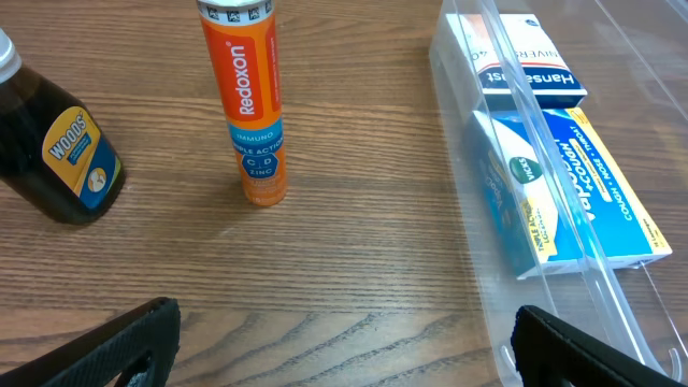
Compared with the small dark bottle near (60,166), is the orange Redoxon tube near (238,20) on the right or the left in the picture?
right
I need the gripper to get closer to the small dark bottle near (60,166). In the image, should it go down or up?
up
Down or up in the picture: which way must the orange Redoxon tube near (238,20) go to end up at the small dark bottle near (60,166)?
down
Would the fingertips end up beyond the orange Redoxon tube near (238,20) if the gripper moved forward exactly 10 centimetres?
Yes
